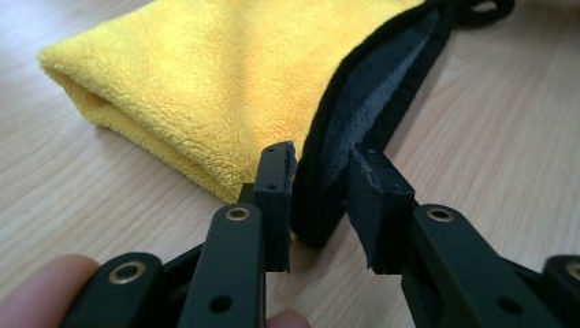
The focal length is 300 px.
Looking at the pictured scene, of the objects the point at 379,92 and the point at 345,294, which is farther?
the point at 379,92

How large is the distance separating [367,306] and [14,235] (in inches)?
5.37

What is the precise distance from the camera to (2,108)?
152 mm

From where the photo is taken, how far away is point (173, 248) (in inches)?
4.48

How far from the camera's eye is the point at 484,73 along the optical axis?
17.5 cm

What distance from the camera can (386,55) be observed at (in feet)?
0.521

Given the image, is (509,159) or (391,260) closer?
(391,260)

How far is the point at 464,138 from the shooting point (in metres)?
0.147

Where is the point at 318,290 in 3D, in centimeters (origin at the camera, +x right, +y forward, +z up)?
(1.0, 10.6, -4.5)

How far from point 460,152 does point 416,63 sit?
2.17 inches

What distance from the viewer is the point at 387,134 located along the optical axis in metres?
0.130

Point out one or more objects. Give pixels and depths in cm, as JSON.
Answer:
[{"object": "cloth", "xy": [207, 82], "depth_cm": 12.3}]

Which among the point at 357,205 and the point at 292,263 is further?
the point at 292,263

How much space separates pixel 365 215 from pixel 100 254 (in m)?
0.100

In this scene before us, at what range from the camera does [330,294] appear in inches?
4.16

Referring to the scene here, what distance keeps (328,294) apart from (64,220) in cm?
10.8

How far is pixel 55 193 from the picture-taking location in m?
0.125

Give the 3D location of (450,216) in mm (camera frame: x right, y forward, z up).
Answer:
(37, 68, -12)
